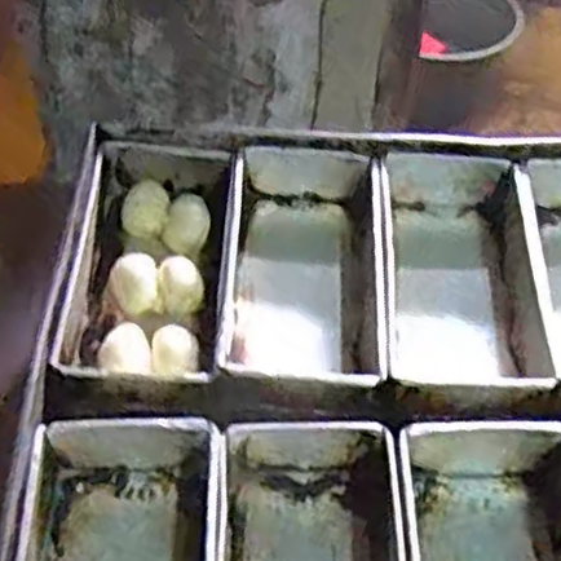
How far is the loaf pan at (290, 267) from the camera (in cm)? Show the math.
Endpoints: (299, 148), (299, 379)
True span ≈ 15.5 cm
Apparent span = 379 - 148 = 231 px
Focal length ≈ 900 px
Depth = focal length · true span / apparent span = 900 · 15.5 / 231 = 60.4 cm
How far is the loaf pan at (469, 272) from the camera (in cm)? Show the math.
Endpoints: (466, 156), (466, 388)
True span ≈ 15.6 cm
Apparent span = 388 - 156 = 232 px
Depth = focal length · true span / apparent span = 900 · 15.6 / 232 = 60.5 cm
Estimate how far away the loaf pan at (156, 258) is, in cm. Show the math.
Endpoints: (151, 144), (128, 384)
True span ≈ 16.0 cm
Apparent span = √((151 - 128)² + (384 - 144)²) = 241 px
Depth = focal length · true span / apparent span = 900 · 16.0 / 241 = 59.8 cm
